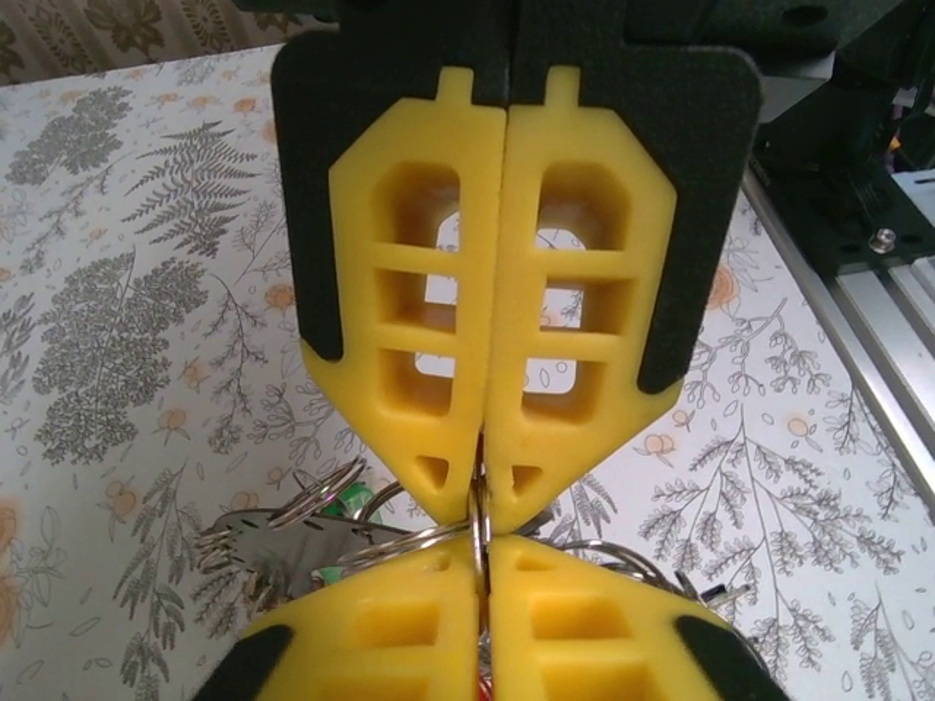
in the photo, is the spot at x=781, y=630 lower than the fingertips yes
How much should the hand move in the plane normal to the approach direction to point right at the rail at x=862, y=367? right: 196 millimeters, down: 61 millimeters
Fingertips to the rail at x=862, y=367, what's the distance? roughly 277 millimeters
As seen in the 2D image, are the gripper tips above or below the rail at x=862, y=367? below
